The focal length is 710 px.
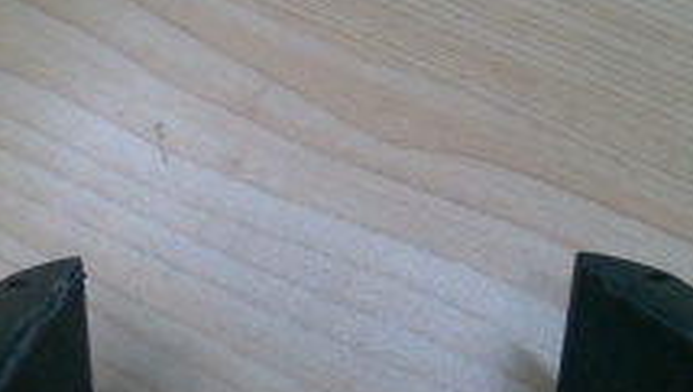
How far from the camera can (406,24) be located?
149 millimetres

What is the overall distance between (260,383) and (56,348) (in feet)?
0.121

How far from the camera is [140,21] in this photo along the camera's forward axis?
0.144 m

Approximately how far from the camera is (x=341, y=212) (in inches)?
4.80

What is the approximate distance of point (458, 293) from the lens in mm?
115

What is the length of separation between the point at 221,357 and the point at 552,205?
63mm

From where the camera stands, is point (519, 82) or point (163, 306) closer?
point (163, 306)

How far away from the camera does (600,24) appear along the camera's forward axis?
0.154m

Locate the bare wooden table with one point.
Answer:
(357, 105)

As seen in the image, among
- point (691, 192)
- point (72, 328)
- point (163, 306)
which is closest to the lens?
point (72, 328)

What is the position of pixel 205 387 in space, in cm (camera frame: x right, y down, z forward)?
(-2.1, 2.9, 10.2)

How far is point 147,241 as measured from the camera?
115 mm

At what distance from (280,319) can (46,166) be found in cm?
5.1

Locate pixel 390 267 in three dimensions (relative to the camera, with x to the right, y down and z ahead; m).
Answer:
(0.007, 0.012, 0.117)

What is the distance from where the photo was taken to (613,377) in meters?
0.081

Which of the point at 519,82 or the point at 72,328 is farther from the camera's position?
the point at 519,82

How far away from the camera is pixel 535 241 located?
0.401ft

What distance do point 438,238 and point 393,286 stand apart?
0.041 feet
